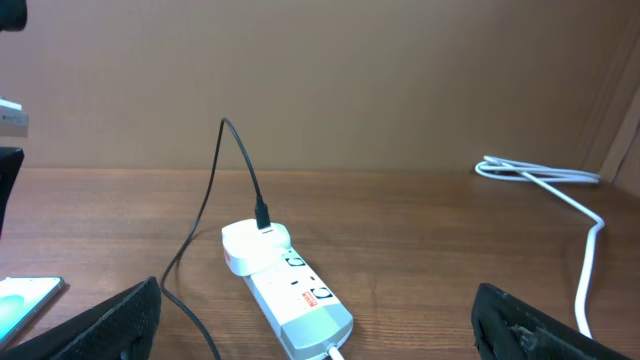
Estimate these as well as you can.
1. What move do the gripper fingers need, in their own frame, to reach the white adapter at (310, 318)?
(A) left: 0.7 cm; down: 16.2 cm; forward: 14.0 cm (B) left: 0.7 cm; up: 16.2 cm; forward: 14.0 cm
(A)
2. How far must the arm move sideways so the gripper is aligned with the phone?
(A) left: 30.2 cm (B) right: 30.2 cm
(A)
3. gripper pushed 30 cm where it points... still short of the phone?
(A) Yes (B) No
(B)
